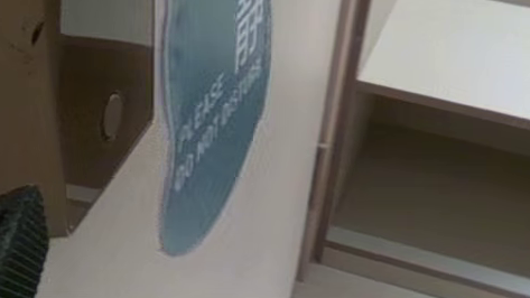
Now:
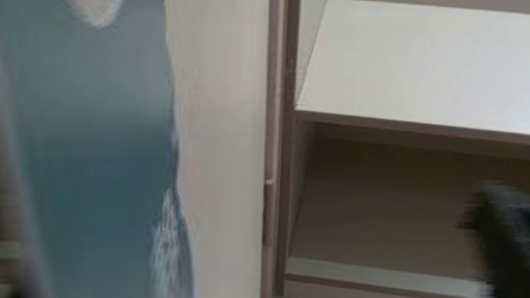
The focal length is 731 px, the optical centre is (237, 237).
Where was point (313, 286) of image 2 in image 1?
[351, 256]
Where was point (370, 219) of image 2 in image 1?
[413, 201]
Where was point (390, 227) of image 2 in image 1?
[432, 212]
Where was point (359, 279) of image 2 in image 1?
[394, 255]
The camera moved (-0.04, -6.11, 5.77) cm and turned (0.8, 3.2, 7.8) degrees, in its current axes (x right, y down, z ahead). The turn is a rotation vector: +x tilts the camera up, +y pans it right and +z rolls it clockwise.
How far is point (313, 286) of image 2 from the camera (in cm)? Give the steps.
Match in image 1: (351, 256)
Lens distortion: small
With the camera's turn undone = (351, 256) rotated by (-0.8, -3.2, -7.8) degrees = (312, 253)
Disparity in y = 253 − 286 = -33 px
Pixels from centre = 253 − 237 = 16 px
Depth = (focal length × move down − pixels from centre × move ahead) / disparity = (731 × (-6.11) − 16 × 5.77) / (-33) = (-4466.41 − 92.32) / (-33) = -4558.73 / (-33) = 138.1 cm
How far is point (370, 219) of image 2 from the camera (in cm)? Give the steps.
Match in image 1: (413, 201)
Lens distortion: small
With the camera's turn undone = (413, 201) rotated by (-0.8, -3.2, -7.8) degrees = (365, 191)
Disparity in y = 191 − 219 = -28 px
Pixels from centre = 191 − 237 = -46 px
Depth = (focal length × move down − pixels from centre × move ahead) / disparity = (731 × (-6.11) − (-46) × 5.77) / (-28) = (-4466.41 − (-265.42)) / (-28) = -4200.99 / (-28) = 150.0 cm
